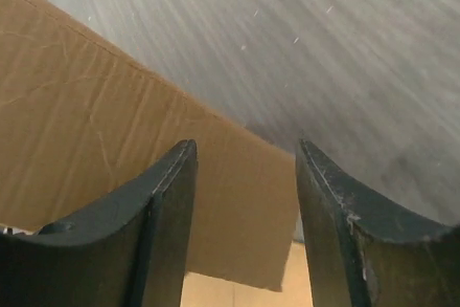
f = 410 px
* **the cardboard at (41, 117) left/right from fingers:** 5.8 cm to the left
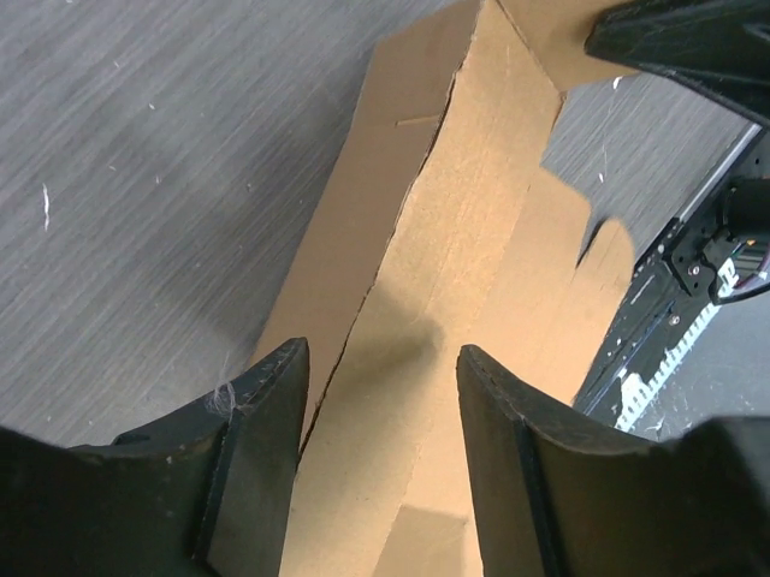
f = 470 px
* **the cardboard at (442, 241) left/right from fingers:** 2.0 cm to the right
